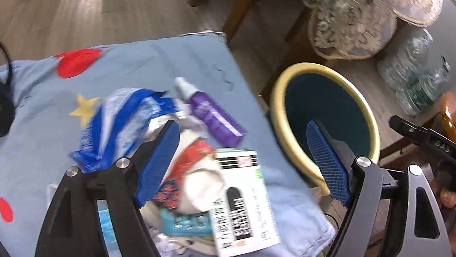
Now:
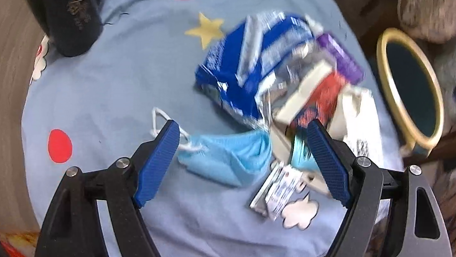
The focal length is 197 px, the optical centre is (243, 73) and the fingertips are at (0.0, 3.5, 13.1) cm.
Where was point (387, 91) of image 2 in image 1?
[283, 140]
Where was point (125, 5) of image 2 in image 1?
[27, 89]
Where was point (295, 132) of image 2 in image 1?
[161, 206]
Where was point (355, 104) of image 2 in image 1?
[214, 176]
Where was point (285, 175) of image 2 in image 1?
[159, 242]
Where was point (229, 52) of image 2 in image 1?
[95, 134]
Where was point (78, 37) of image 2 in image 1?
out of view
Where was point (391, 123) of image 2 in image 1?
[295, 172]
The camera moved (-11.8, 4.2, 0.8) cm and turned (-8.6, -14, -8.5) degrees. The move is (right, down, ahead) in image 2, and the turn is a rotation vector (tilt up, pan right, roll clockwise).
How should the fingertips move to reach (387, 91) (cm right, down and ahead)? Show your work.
Match in image 1: (283, 140)
Lens distortion: too large to triangulate
Depth by eye ≈ 24.7 cm
Right of the camera ≈ 22.8 cm
Down from the camera ≈ 2.9 cm
Offset = (right, down, depth) − fingertips = (22.8, 2.9, 24.7) − (0.0, 3.5, 13.1) = (22.8, -0.6, 11.6) cm
If I closed now, would that point be between the fingertips? no
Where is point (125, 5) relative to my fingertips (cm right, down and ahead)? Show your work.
Match in image 1: (27, 89)
Lens distortion: too large to triangulate
Depth by eye ≈ 22.0 cm
Right of the camera ≈ -15.9 cm
Down from the camera ≈ -9.2 cm
Offset = (right, down, depth) − fingertips = (-15.9, -9.2, 22.0) − (0.0, 3.5, 13.1) = (-15.9, -12.7, 8.9) cm
If I closed now, would that point be between the fingertips? no
